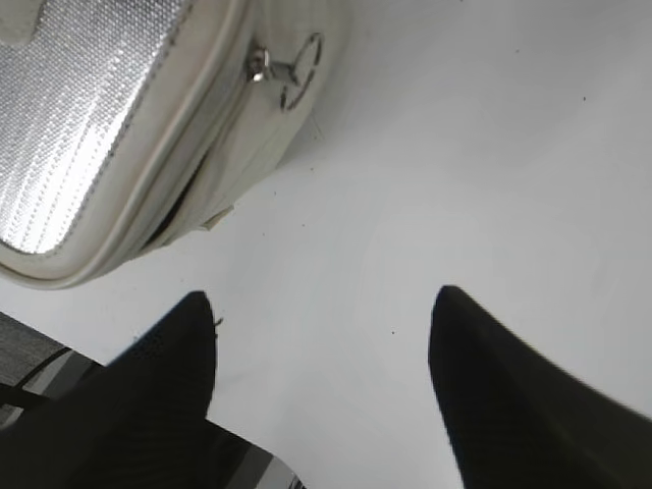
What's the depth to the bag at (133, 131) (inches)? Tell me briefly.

I'd say 5.7 in.

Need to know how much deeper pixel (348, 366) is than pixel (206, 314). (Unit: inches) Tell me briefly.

8.3 in behind.

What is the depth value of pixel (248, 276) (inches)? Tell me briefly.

Around 12.6 in.

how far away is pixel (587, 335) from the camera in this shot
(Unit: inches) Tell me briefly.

10.9 in, roughly.

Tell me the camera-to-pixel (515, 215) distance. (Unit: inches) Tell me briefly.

Estimated at 10.5 in.

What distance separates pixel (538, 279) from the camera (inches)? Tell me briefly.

10.8 in or so.

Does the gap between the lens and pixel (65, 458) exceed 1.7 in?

yep

